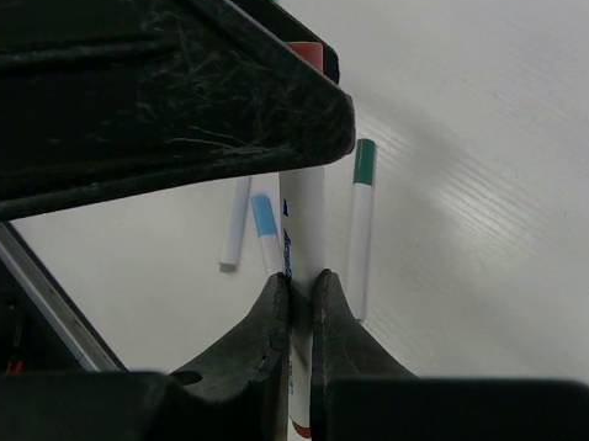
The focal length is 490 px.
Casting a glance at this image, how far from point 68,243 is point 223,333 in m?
0.173

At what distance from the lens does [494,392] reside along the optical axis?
3.2cm

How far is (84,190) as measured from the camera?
0.085 metres

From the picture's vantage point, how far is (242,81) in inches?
3.28

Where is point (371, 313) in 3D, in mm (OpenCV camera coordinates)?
(48, 58, 302)

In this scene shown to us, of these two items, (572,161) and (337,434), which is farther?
(572,161)

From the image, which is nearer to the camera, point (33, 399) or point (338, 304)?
point (33, 399)

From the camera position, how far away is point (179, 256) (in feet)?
1.223

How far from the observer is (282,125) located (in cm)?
8.7

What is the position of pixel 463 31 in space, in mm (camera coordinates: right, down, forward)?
(108, -120, 303)

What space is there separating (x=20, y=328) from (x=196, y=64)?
1.368 ft

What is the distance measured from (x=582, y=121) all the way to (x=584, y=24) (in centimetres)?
5.9

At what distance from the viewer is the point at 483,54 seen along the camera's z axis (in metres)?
0.295

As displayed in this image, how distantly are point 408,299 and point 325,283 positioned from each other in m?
0.179

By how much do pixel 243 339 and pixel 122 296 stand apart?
324mm

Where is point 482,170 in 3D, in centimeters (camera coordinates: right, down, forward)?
(11.3, -3.0, 28.6)

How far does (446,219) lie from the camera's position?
0.291 metres

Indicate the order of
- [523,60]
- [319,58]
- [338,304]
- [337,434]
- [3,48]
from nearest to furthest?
[337,434]
[3,48]
[338,304]
[319,58]
[523,60]

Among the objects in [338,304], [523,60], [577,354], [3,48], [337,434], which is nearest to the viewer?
[337,434]

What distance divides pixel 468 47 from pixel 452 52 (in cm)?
1.0

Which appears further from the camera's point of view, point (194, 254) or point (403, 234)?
point (194, 254)

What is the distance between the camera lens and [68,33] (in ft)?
0.254

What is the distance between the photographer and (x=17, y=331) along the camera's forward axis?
0.418 meters
